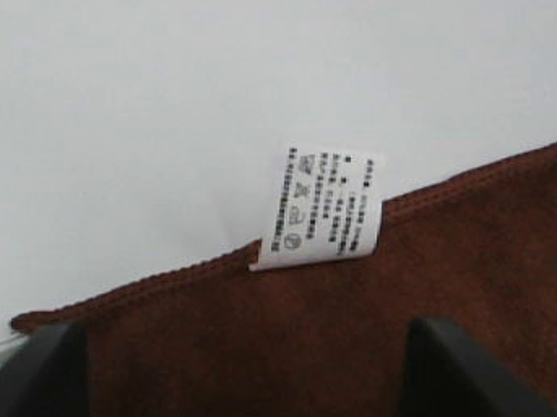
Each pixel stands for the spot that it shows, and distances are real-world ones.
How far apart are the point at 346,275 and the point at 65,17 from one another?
0.126 metres

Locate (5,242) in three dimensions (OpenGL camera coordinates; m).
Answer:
(-0.070, -0.009, -0.205)

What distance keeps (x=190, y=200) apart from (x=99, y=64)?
0.060m

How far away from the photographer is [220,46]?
248mm

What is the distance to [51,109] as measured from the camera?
0.759 feet

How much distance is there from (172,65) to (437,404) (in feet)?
0.533

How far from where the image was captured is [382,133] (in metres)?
0.228

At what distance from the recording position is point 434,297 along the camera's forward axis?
20.4 cm

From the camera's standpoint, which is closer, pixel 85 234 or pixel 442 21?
pixel 85 234

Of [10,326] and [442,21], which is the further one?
[442,21]

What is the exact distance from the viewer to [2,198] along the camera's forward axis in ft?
0.698

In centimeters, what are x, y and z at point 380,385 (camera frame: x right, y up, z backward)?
(2.3, -4.1, -18.9)

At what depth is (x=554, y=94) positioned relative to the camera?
23.8 centimetres

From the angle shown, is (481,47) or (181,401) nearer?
(181,401)

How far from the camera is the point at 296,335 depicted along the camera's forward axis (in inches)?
7.72

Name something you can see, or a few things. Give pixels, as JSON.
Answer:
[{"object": "small white printed care tag", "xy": [322, 206]}]

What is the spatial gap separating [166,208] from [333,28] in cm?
8.5

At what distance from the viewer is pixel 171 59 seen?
244mm
